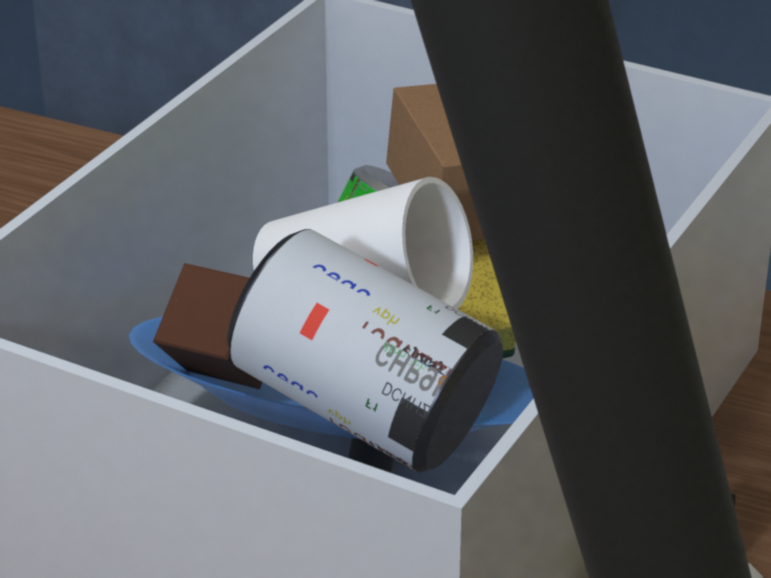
lens-to-can at (364, 348) distance	90.9 centimetres
the spot at (725, 229)-the spot at (648, 262) closer to camera	the spot at (648, 262)
dist the can at (364, 348) to the spot at (725, 229)	26.6 centimetres
the spot at (44, 14) depth value	268.0 centimetres
the spot at (18, 567) depth	101.0 centimetres
